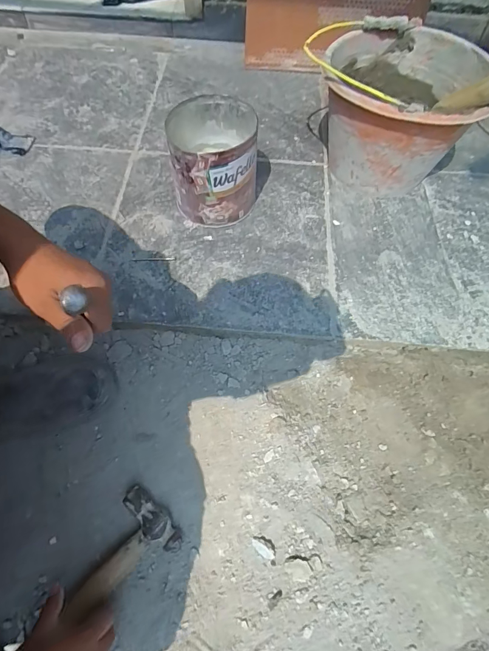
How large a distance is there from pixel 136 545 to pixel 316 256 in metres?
0.52

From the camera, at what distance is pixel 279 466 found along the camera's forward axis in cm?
53.9

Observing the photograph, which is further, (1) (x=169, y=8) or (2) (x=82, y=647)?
(1) (x=169, y=8)

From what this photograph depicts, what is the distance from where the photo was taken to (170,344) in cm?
59.1

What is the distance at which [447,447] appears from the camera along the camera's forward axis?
603 millimetres

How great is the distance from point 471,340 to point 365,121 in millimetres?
386

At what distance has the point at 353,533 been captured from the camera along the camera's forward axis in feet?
1.76

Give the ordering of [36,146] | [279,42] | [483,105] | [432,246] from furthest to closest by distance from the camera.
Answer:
[279,42] → [36,146] → [432,246] → [483,105]

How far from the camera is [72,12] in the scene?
0.96 meters

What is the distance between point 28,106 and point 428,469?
1111 mm

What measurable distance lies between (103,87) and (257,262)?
25.46 inches

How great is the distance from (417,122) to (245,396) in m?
0.48

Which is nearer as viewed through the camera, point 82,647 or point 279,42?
point 82,647

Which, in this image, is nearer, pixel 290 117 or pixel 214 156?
pixel 214 156

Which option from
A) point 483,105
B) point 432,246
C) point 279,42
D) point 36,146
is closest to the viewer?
point 483,105

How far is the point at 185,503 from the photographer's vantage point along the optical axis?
0.53m

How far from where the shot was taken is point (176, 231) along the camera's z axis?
660mm

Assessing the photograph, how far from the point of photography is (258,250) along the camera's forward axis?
2.118 feet

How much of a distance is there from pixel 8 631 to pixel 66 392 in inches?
12.00

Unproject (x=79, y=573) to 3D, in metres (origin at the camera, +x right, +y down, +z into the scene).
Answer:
(-0.221, 0.331, 0.504)

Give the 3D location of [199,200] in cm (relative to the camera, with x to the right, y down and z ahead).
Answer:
(-7.6, -21.3, 61.1)

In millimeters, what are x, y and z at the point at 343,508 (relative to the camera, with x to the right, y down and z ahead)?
(143, 264, 545)

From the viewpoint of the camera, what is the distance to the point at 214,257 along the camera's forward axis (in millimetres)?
637
